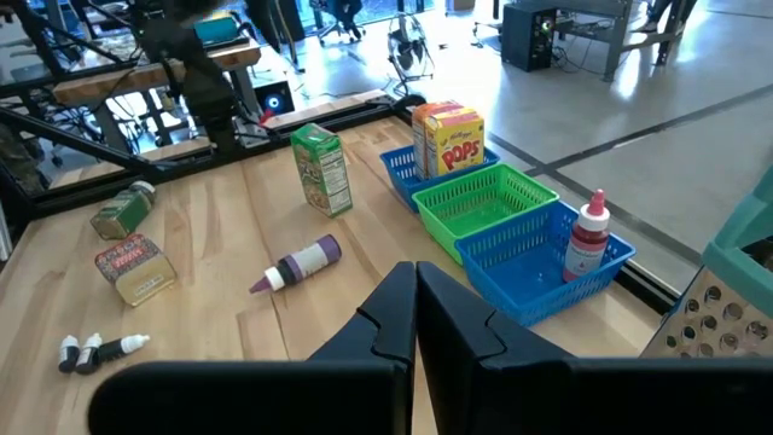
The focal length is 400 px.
Trimming one side off the image so that the red cap at (597, 201) is cut out, which side goes, the left or right?
Answer:
Right.
With x increasing rightward, is the step dx from the image centre to the bottle at (588, 239) positive?
Answer:
Yes.
